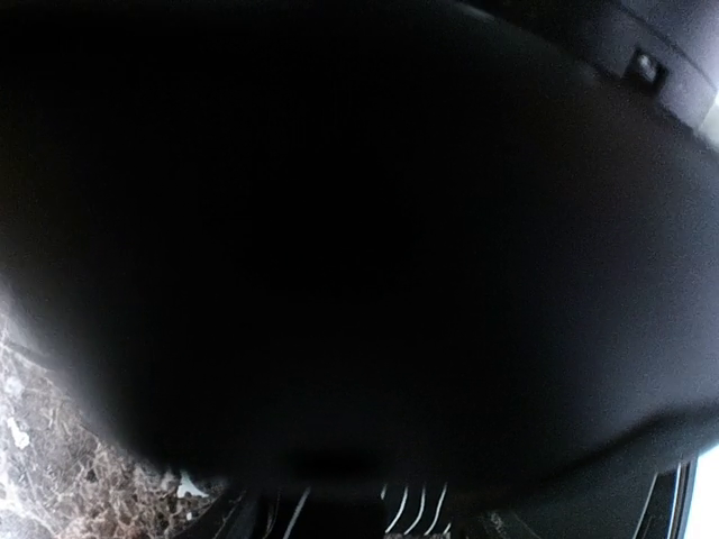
The estimated depth of the spot at pixel (x=54, y=413) from the camera is 6.4 cm.
The distance between the lens and the spot at pixel (x=60, y=431) is 6.5 cm.
The depth of the spot at pixel (x=87, y=455) is 6.9 cm.
Along the camera's viewing axis, the spot at pixel (x=76, y=456) is 6.7 cm out.
The range from the camera to the spot at pixel (x=60, y=442) is 6.5 cm.
Measured from the camera, the spot at pixel (x=76, y=423) is 6.8 cm away.
